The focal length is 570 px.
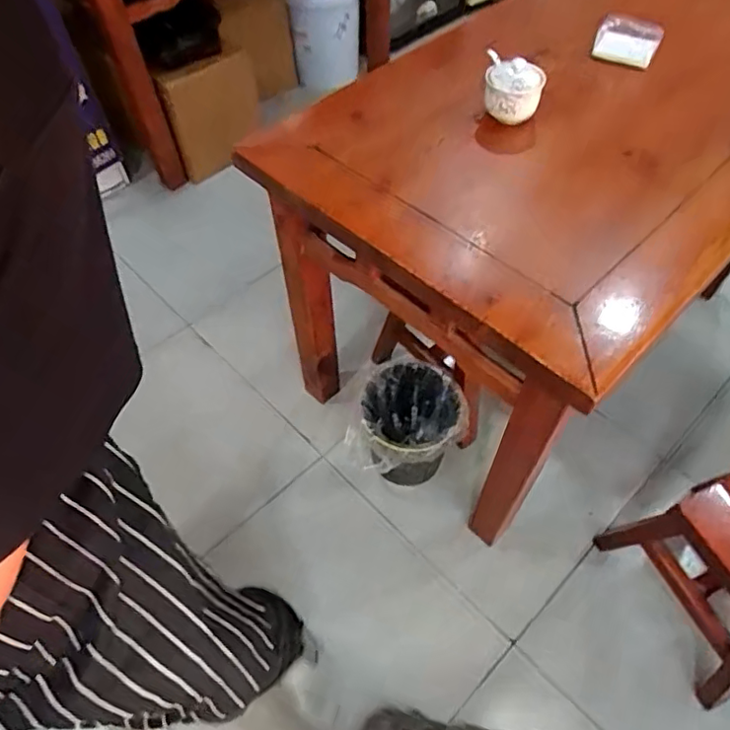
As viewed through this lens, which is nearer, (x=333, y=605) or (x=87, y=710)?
(x=87, y=710)

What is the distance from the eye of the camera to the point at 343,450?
1379mm

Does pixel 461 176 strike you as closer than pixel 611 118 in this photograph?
Yes

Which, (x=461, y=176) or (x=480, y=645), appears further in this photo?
(x=480, y=645)

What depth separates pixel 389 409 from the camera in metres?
1.357

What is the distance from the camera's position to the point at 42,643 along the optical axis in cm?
48.9

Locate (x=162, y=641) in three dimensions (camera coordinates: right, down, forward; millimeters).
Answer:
(-196, 267, 553)

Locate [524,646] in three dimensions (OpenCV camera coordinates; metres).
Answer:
(0.333, 0.589, 1.196)

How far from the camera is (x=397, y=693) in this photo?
1.187 m

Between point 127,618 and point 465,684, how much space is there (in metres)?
0.879

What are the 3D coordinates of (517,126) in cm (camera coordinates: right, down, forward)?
(26.0, -40.6, 97.4)

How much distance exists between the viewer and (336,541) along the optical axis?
135.0 cm

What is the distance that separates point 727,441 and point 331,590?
1.071 m

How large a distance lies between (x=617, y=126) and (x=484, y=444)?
77.7 cm

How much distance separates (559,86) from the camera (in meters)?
1.157

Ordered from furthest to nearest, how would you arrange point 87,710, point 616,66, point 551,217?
point 616,66, point 551,217, point 87,710

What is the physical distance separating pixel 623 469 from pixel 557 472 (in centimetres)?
15.4

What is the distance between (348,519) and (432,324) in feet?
2.072

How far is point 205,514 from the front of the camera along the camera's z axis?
4.734ft

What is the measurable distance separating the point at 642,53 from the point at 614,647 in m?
1.186

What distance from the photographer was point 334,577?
132.6 cm

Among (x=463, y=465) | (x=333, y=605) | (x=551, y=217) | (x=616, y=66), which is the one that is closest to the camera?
(x=551, y=217)

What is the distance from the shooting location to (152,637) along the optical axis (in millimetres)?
546
